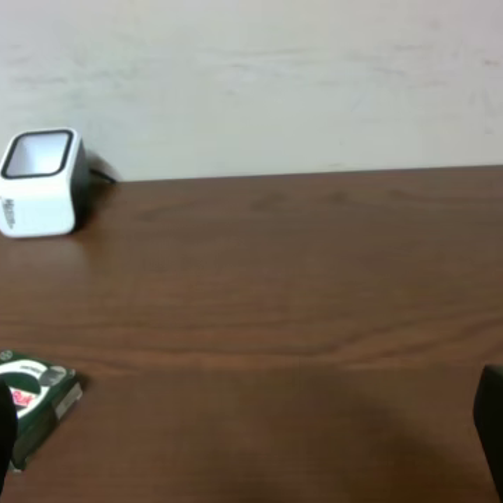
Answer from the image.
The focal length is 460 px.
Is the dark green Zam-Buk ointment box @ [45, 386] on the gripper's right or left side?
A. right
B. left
B

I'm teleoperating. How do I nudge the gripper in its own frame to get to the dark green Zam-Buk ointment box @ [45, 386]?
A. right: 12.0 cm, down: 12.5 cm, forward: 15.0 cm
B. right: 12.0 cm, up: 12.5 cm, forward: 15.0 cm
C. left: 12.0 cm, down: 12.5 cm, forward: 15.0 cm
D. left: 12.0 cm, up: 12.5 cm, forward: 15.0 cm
C

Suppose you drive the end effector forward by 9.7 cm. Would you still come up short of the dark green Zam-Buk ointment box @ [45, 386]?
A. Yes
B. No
A

